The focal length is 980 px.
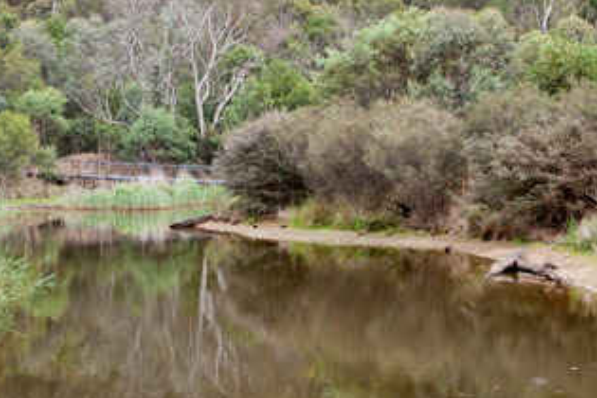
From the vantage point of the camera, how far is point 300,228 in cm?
2708

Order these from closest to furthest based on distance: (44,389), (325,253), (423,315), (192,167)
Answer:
(44,389) < (423,315) < (325,253) < (192,167)

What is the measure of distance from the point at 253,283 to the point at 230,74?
35.6 m

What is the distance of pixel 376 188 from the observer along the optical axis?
84.1 feet

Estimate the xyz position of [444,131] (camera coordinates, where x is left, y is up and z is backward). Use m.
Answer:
(-3.37, 1.57, -22.92)

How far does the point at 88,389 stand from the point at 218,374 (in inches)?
57.4

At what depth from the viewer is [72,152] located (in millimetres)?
51455

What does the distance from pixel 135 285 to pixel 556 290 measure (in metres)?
7.32

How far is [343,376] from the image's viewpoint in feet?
33.5

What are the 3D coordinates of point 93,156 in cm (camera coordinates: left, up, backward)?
(1037, 216, -4908)

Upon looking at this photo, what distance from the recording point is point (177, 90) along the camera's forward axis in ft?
168

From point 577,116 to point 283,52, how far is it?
114 ft

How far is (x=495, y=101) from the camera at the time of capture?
22.3 m

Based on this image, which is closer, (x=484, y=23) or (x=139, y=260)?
(x=139, y=260)

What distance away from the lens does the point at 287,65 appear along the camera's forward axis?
152 feet

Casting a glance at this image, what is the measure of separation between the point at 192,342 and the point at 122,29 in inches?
1596

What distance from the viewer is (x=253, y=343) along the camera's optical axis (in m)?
12.1

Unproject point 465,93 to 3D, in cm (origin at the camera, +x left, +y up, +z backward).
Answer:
(-447, 284, -2656)

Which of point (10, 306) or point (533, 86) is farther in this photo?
point (533, 86)

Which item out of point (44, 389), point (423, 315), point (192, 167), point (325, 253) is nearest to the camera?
point (44, 389)

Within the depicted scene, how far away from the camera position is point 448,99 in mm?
26519

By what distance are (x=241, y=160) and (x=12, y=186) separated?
1412 cm

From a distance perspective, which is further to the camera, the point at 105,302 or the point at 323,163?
the point at 323,163
